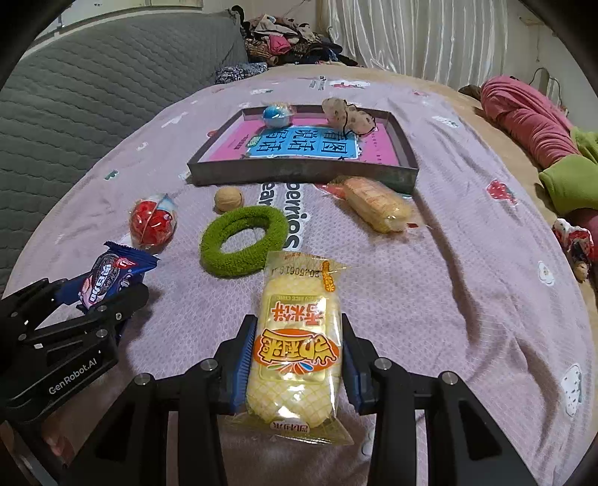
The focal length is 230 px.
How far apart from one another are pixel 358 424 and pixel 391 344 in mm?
57

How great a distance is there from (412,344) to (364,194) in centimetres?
13.4

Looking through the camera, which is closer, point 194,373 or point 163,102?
point 194,373

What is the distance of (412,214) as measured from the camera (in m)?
0.176

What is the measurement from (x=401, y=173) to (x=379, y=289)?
0.155 metres

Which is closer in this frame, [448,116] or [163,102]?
[448,116]

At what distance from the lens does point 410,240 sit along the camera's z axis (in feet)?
0.623

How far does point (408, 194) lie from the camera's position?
249mm

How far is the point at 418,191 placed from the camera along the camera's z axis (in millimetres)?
237

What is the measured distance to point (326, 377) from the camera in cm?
8.4

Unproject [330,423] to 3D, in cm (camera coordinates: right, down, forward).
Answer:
(1.4, 6.5, 7.5)

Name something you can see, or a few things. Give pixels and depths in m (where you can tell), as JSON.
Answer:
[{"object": "yellow rice-cracker packet", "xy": [295, 348], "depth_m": 0.092}, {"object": "walnut", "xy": [229, 199], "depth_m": 0.235}, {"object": "shallow tray", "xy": [299, 174], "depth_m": 0.264}, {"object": "green ring", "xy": [243, 241]}]

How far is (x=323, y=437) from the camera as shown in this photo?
0.247 ft

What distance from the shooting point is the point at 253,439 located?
0.105m

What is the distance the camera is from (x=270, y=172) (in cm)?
26.8

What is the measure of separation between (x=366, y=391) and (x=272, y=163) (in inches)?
10.05

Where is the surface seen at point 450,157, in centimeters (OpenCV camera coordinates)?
(26.4, -17.8, 29.8)
